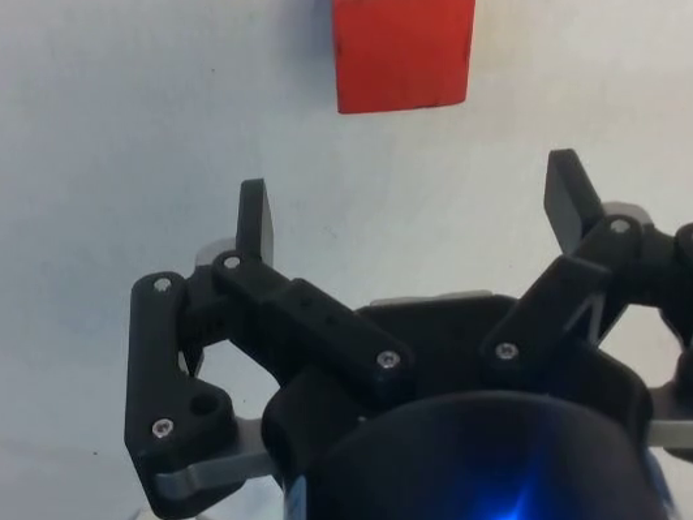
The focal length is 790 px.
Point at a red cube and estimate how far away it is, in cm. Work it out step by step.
Position in the image: (403, 17)
Edge pixels: (335, 39), (470, 39)
Size in pixels = 470 - 335 = 135 px
Physical size ≈ 4.9 cm
Depth = focal length · physical size / size in pixels = 790 · 4.9 / 135 = 28.7 cm
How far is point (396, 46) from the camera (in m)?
0.29
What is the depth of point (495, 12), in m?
0.34
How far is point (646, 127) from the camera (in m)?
0.38
